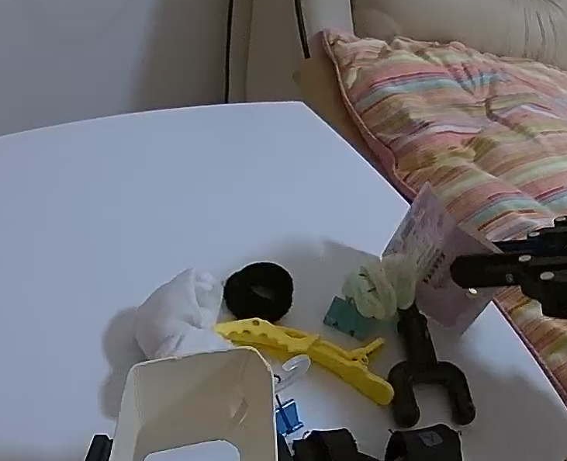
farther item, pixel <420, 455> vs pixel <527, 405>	pixel <527, 405>
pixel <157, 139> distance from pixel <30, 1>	23.3 inches
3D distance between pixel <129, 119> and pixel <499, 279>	12.1 inches
